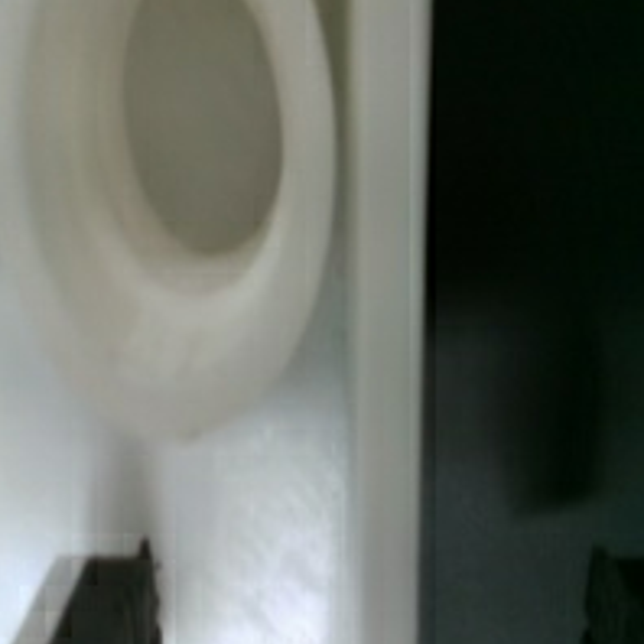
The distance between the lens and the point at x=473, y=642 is 10.1 centimetres.
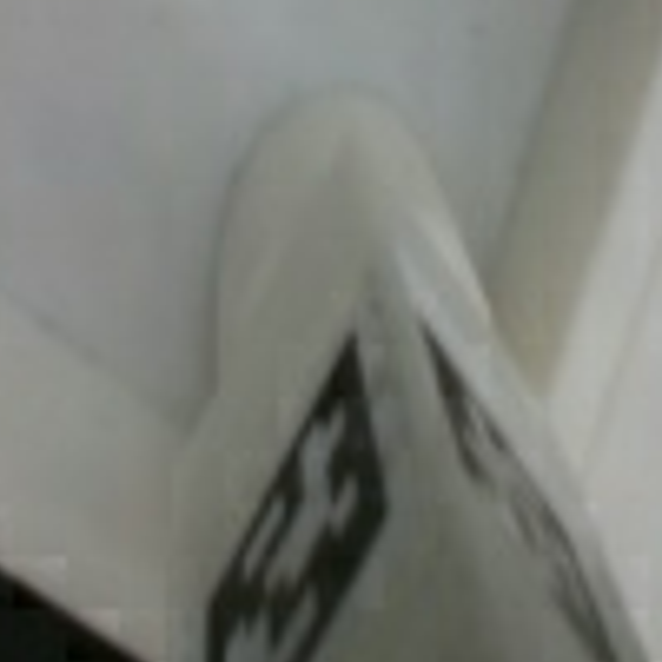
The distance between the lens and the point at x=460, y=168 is 14.2 centimetres.
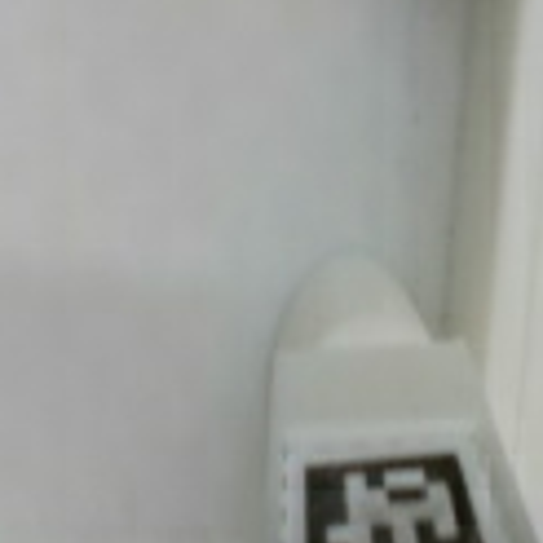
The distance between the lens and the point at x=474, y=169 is 12.5 centimetres.
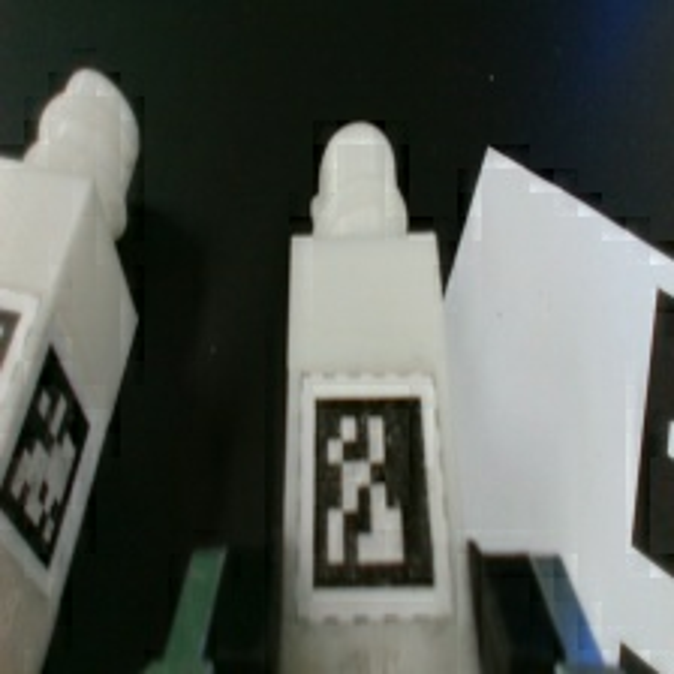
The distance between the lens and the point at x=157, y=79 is 15.6 centimetres.
